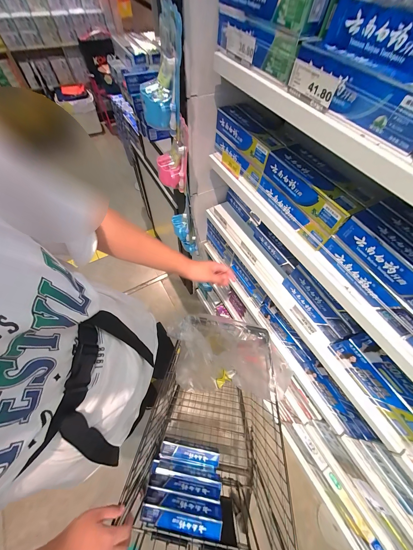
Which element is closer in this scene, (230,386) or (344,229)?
(344,229)

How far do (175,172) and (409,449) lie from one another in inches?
36.05

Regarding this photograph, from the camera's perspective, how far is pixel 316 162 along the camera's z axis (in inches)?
17.95

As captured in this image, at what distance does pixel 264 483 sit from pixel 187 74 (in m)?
1.174

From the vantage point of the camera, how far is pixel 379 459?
572 millimetres

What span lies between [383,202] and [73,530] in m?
0.859

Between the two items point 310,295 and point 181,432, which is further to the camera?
point 181,432

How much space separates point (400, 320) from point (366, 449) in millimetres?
514

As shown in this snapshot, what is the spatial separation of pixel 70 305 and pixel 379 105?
0.479 m

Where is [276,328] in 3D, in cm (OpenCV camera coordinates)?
(27.2, 20.6, 78.6)

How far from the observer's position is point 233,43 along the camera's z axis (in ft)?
1.350

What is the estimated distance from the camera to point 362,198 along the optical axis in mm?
397

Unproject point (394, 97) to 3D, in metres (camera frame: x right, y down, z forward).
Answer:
(0.236, -0.224, 0.255)

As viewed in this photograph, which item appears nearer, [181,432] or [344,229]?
[344,229]

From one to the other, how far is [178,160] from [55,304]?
538 mm

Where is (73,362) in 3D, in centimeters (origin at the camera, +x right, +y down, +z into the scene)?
(-18.2, 12.0, 27.7)

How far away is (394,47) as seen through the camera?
0.268 meters

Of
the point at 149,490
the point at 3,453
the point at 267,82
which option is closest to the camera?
the point at 3,453

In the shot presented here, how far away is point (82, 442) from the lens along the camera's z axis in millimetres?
302

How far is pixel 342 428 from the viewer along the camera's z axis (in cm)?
66.3

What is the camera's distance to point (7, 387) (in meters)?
0.200

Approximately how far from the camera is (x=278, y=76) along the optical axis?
367mm

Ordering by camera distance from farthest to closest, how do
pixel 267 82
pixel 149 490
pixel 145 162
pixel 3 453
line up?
pixel 145 162
pixel 149 490
pixel 267 82
pixel 3 453
